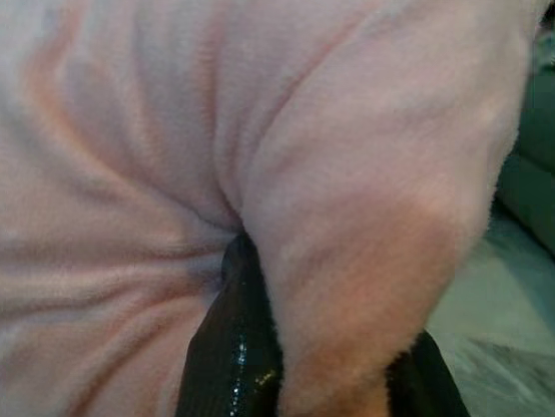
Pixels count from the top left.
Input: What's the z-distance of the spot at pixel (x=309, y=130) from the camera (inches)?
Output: It's roughly 2.5 in from the lens.
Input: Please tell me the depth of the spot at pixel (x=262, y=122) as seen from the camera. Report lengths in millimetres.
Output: It's roughly 75 mm from the lens.
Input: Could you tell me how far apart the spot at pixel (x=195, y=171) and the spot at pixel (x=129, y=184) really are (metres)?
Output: About 0.018 m apart.
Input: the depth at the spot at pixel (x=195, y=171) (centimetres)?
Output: I'd estimate 9.3 cm.
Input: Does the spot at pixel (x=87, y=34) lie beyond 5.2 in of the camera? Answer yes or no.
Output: no
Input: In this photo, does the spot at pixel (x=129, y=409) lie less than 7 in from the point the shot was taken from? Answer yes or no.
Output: yes
